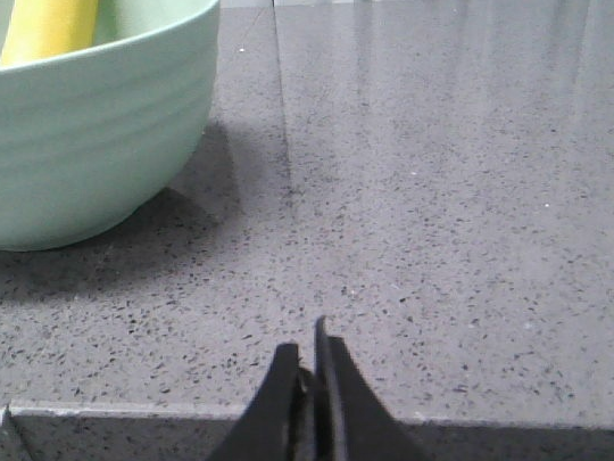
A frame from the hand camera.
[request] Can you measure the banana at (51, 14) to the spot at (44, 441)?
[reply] 0.215 meters
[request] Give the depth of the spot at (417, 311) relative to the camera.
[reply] 0.220 meters
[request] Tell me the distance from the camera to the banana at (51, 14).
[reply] 0.293 meters
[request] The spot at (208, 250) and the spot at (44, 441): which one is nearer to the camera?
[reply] The spot at (44, 441)
